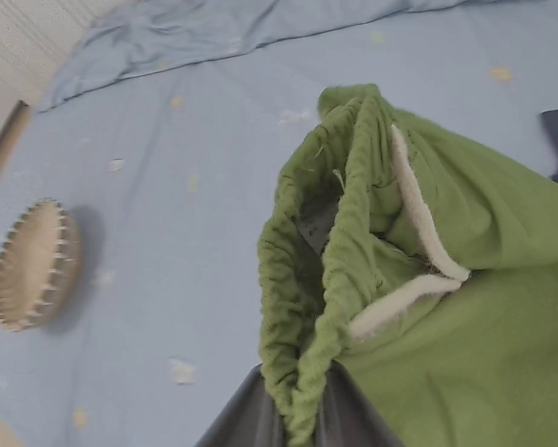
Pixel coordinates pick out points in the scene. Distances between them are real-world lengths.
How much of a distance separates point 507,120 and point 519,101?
4.2 centimetres

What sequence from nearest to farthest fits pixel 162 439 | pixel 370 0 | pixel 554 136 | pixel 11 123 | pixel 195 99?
pixel 554 136 → pixel 162 439 → pixel 370 0 → pixel 195 99 → pixel 11 123

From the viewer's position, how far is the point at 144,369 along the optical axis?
0.406 meters

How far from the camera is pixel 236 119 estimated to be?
52.9cm

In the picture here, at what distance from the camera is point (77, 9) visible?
109.6cm

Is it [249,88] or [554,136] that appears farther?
[249,88]

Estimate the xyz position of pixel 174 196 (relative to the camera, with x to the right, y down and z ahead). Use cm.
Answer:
(-17.6, -4.4, 51.0)

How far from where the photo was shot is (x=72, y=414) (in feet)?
1.382

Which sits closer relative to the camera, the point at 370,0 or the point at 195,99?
the point at 370,0

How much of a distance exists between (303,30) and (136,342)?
0.629m

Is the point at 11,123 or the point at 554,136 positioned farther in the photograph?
the point at 11,123

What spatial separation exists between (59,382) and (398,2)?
922 millimetres

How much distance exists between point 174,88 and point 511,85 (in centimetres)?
66.1

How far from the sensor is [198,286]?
16.69 inches

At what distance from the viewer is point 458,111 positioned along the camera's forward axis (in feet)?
1.229

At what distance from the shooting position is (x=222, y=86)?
0.584 metres

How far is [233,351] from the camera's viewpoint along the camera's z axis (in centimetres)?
37.0

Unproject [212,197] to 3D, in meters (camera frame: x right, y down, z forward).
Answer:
(-0.104, -0.040, 0.477)

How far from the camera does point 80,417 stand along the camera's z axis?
414 millimetres

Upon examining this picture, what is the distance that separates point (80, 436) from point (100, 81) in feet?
2.962

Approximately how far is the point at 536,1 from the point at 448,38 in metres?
0.227

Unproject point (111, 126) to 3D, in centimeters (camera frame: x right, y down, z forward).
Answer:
(-42.0, -23.7, 70.0)

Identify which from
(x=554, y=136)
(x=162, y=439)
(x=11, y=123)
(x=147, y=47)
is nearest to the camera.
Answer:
(x=554, y=136)
